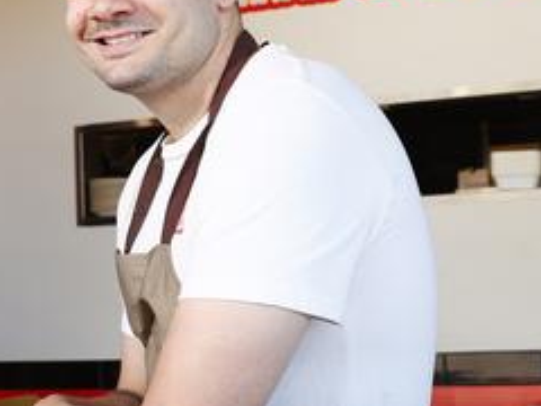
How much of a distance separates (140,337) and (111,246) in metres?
3.76

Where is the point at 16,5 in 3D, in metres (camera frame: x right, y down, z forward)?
(-1.27, -0.99, 5.79)

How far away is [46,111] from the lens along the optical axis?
5738mm

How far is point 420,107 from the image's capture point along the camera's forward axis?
17.2 ft

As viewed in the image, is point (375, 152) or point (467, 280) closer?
point (375, 152)

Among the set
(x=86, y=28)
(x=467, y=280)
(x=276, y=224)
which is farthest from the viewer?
(x=467, y=280)

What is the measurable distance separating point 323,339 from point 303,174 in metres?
0.23

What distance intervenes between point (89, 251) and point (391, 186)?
4.19m

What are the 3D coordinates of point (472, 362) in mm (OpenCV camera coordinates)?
(842, 673, 5083)

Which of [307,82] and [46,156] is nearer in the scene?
[307,82]

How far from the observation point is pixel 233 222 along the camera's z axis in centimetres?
143

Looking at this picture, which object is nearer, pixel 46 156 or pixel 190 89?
pixel 190 89

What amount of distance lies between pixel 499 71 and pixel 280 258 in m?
3.89

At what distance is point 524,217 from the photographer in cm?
507

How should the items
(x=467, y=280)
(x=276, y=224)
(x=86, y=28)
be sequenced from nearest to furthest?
(x=276, y=224) → (x=86, y=28) → (x=467, y=280)

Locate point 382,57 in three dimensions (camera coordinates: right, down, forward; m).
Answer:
(0.48, -0.64, 5.27)

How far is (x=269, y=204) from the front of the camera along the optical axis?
4.70 feet

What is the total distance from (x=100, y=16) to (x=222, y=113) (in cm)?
26

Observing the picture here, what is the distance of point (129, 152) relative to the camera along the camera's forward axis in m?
5.62

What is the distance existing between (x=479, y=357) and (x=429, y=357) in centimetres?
354

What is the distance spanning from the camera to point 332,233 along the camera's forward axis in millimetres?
1452

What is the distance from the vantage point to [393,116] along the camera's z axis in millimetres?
5249

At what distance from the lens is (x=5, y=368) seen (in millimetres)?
5697
